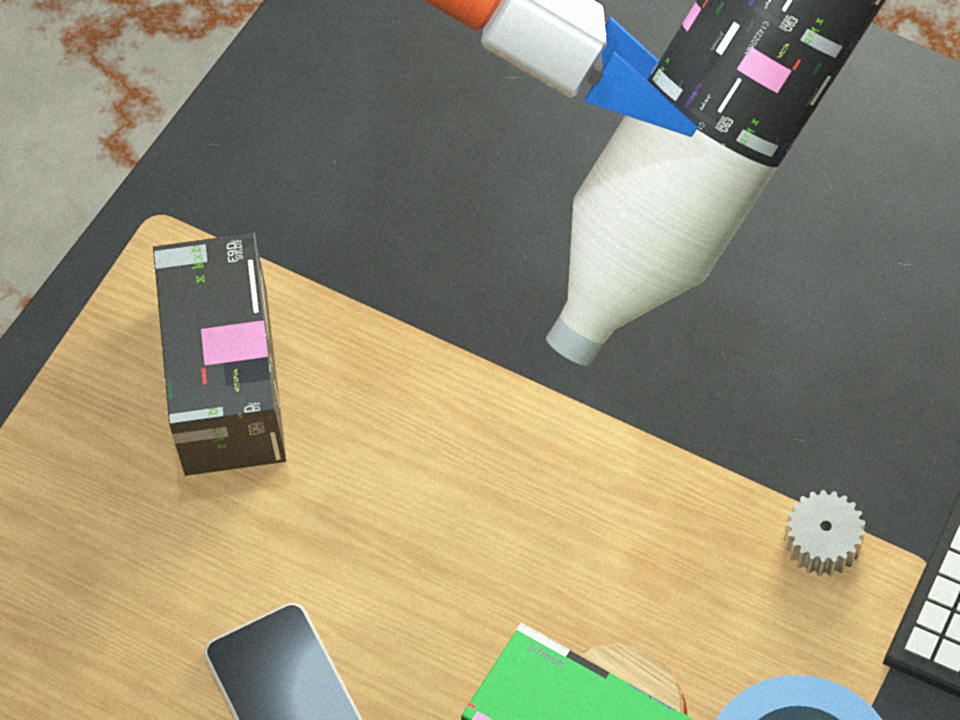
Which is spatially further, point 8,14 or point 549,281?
point 8,14

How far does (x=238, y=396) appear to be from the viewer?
5.117 feet

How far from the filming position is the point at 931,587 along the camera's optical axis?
1.551 meters

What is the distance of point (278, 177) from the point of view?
1.727m

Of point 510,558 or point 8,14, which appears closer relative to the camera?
point 510,558

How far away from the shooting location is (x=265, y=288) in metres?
1.667

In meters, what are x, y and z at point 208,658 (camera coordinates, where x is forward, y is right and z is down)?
(1.549, -0.169, 0.186)

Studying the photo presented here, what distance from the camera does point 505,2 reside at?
4.332ft

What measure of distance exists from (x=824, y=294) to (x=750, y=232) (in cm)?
6.8

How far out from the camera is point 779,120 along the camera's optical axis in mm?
1352

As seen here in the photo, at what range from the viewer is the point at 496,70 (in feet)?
5.790

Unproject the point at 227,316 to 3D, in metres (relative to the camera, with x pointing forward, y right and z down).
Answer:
(1.587, -0.161, -0.028)

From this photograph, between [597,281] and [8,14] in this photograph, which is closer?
[597,281]

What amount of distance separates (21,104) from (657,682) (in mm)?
1560

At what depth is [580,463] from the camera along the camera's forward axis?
5.297 ft

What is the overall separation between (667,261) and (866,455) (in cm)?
30.4

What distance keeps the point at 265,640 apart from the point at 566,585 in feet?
0.633
